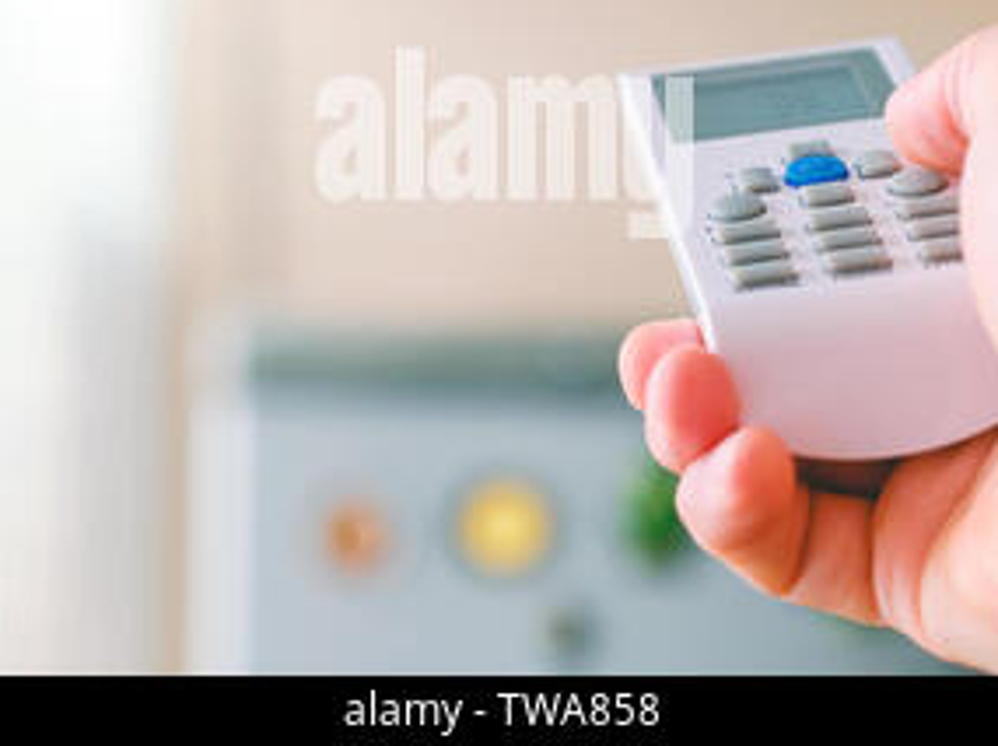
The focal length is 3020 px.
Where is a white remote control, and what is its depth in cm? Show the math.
Pixel: (817, 250)
Opposite edges: (712, 64), (933, 446)
Span in pixels = sqrt((933 - 712)^2 + (446 - 64)^2) = 441 px
Physical span ≈ 9.5 cm
Distance from the camera = focal length * physical span / span in pixels = 3020 * 9.5 / 441 = 65.1 cm
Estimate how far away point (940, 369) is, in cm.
63.8
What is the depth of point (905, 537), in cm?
65.7
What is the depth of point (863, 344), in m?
0.639
